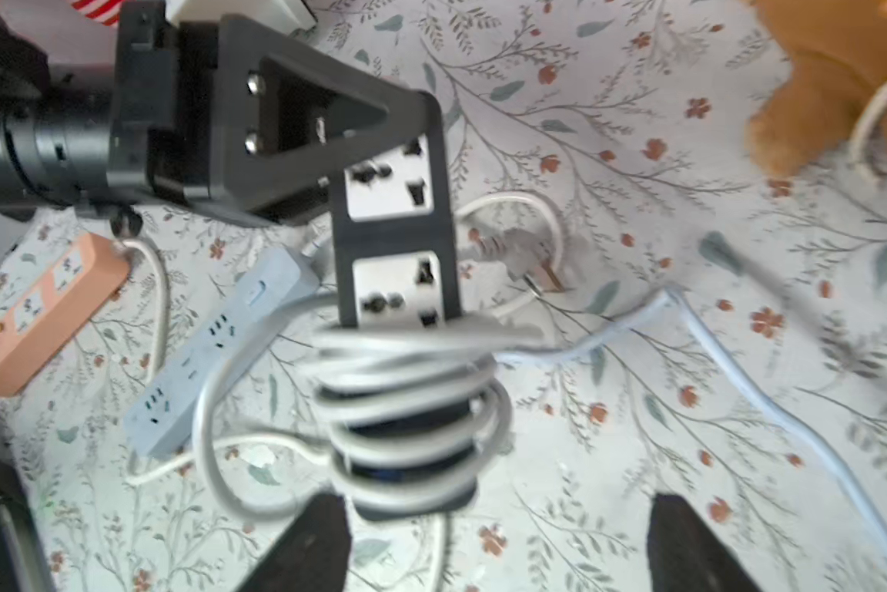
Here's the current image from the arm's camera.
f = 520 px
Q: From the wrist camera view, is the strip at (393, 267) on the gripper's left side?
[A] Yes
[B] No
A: [A]
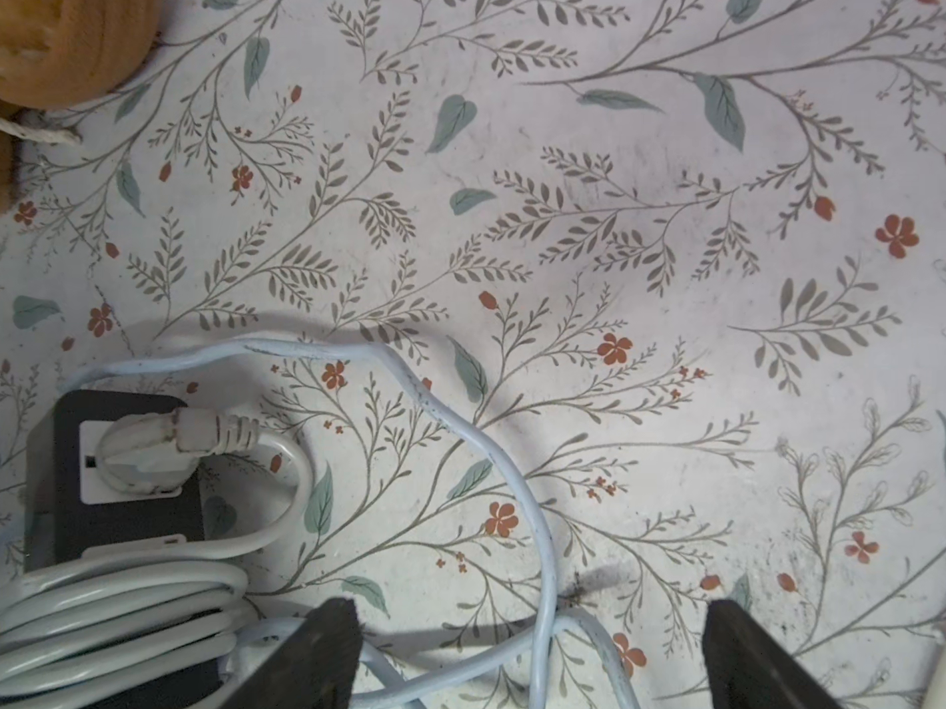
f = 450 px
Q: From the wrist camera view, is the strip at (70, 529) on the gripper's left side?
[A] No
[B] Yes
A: [B]
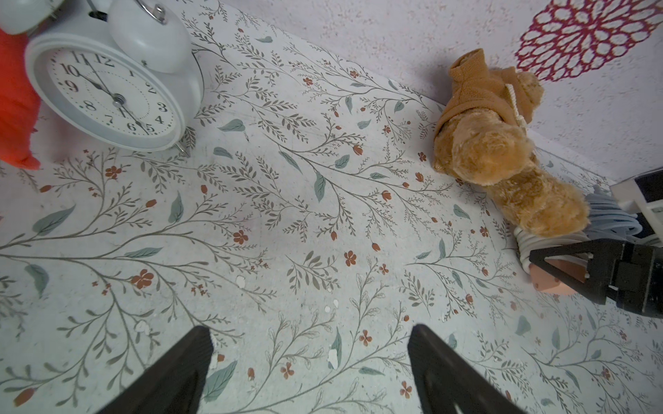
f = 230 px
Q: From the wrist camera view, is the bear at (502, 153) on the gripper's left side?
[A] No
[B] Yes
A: [A]
